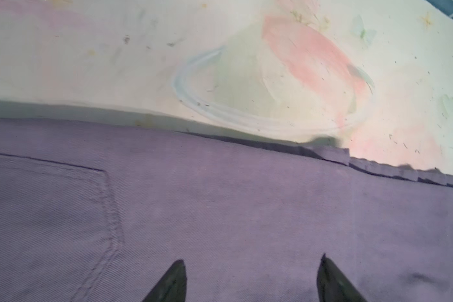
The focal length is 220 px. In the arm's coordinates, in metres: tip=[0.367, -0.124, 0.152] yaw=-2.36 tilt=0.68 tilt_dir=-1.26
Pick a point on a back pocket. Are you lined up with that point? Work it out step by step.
Back pocket: pixel (33, 206)
Where the gripper would land if lowered straight down: (208, 202)
Error right in the picture: about -0.141 m
Error up in the picture: about 0.005 m
Picture right, in the arm's axes = (cos(yaw), sin(yaw)) = (cos(-2.36), sin(-2.36)) = (-0.710, -0.704)
Picture up, in the arm's axes = (-sin(yaw), cos(yaw)) = (0.704, -0.710)
Move = error right * picture right + error up * picture up = -0.141 * (-0.710, -0.704) + 0.005 * (0.704, -0.710) = (0.104, 0.096) m
Goal = tip + move = (0.367, -0.124) + (0.104, 0.096) = (0.471, -0.028) m
Distance to move = sqrt(0.104^2 + 0.096^2) = 0.142 m
Lined up (within 0.02 m)? 0.142 >= 0.02, so no
